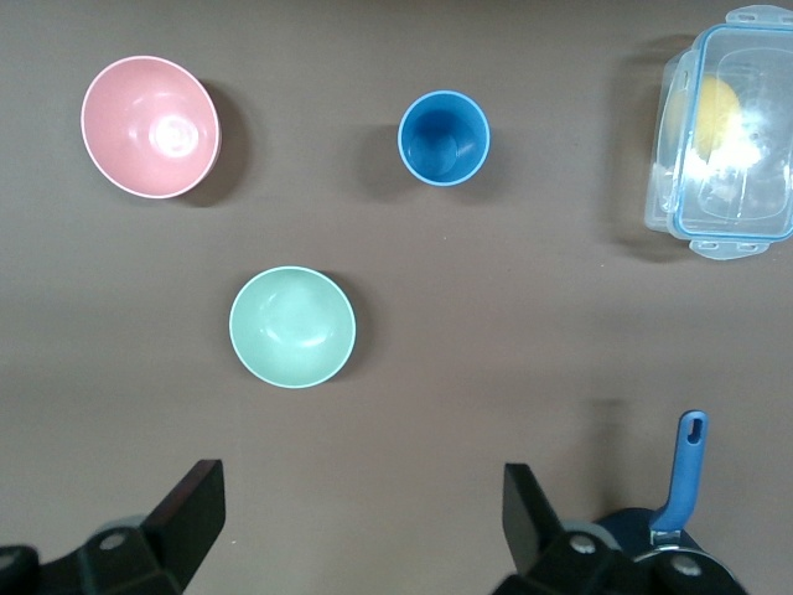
[request] From the camera's view, to which side is the cup displaced from the gripper, right or left?
Options: left | right
[reply] right
[request] Holding the cup still, which way must the gripper be shifted, left or right as the camera sees it, to end up at the cup?
Options: left | right
[reply] right
